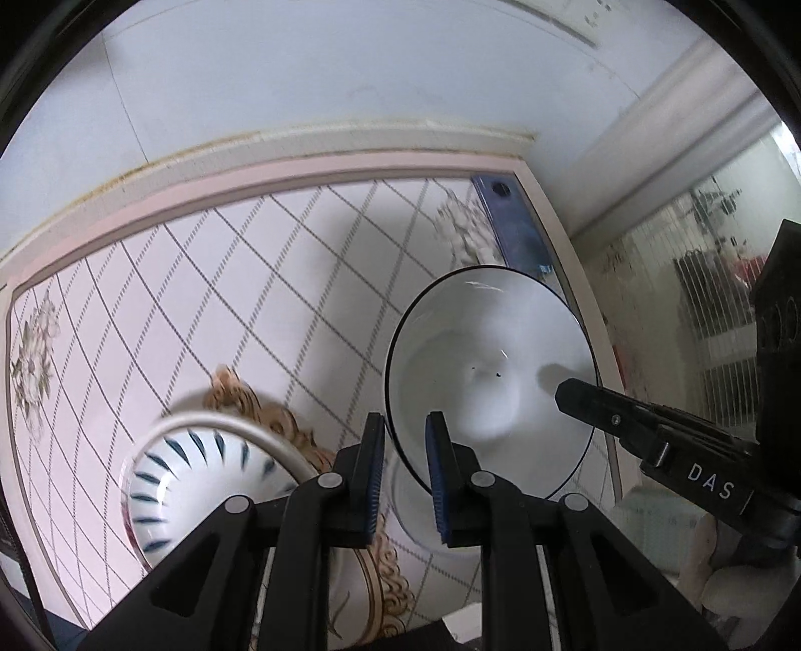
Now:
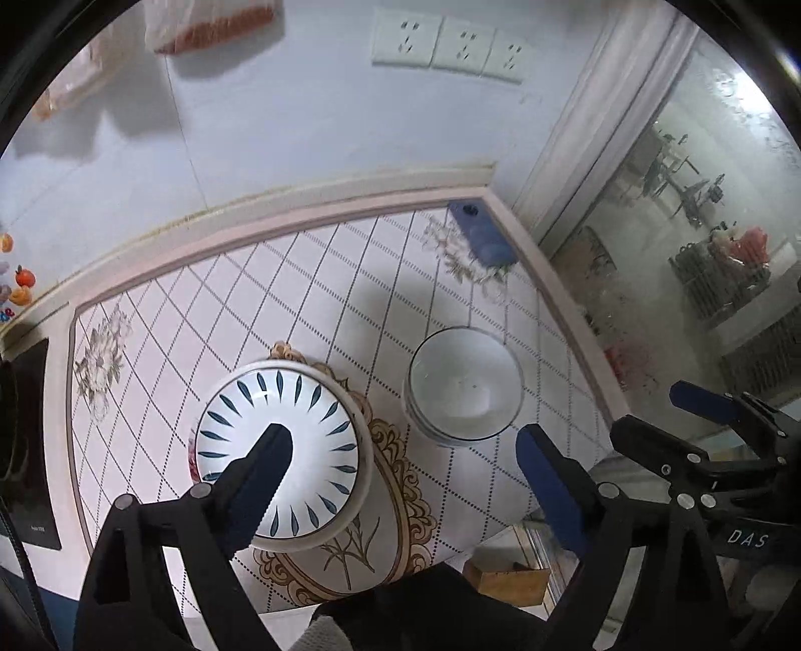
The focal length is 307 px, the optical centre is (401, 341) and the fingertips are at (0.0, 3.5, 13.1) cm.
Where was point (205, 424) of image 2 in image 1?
[134, 485]
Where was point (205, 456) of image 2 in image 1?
[139, 523]
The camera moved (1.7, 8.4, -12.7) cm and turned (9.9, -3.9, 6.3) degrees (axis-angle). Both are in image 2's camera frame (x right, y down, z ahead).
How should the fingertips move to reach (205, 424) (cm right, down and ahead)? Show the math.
Same point in image 1: (134, 485)
Lens distortion: too large to triangulate
Estimated depth ≈ 27.3 cm
Right of the camera ≈ -21.2 cm
Down from the camera ≈ 9.0 cm
Offset = (right, down, depth) − fingertips = (-21.2, 9.0, 27.3) − (0.0, 3.5, 13.1) = (-21.2, 5.5, 14.2) cm
If I closed now, would that point be between the fingertips? no
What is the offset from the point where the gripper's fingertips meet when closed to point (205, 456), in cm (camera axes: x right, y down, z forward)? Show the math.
Same point in image 1: (139, 523)
Lens distortion: too large to triangulate
Estimated depth ≈ 26.4 cm
Right of the camera ≈ -21.2 cm
Down from the camera ≈ 12.4 cm
Offset = (right, down, depth) − fingertips = (-21.2, 12.4, 26.4) − (0.0, 3.5, 13.1) = (-21.2, 8.9, 13.3) cm
If I closed now, would that point be between the fingertips? no
